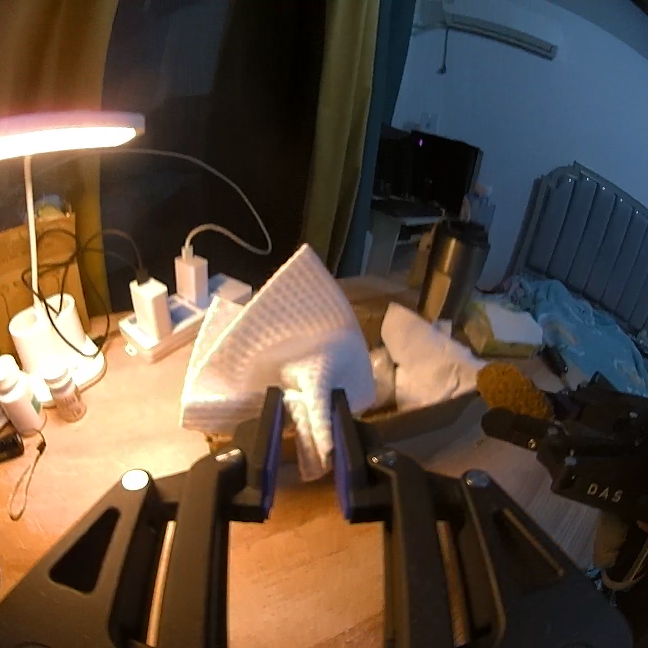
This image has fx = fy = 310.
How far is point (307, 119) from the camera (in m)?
0.816
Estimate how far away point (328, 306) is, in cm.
13.3
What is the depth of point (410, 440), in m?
0.280
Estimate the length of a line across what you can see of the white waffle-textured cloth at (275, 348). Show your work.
Actual size ≈ 9.1 cm
Edge pixels: (204, 318), (375, 391)
Apparent size = √((375 - 204)² + (391 - 318)²) = 186 px
